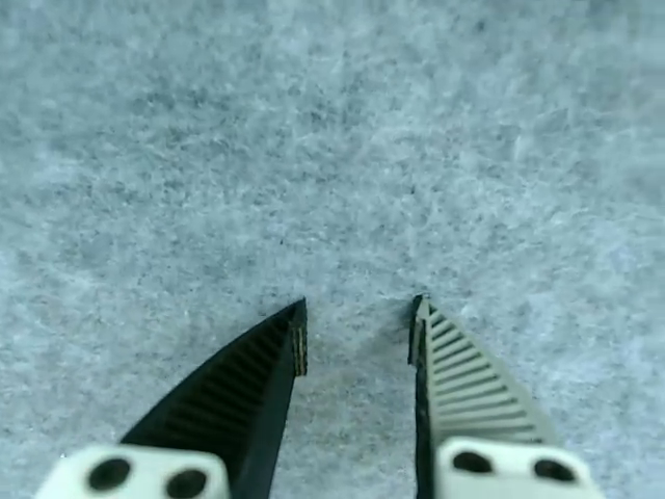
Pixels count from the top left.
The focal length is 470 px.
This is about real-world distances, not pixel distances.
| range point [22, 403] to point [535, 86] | 179 mm |
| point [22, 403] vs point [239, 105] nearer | Point [239, 105] |
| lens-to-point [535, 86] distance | 115 mm |
